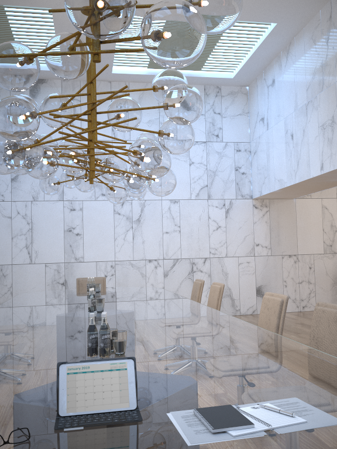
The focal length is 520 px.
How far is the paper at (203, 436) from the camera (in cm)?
151.0
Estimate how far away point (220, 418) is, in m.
1.51
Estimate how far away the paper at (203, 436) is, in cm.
150.0
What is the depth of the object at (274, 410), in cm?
158.1
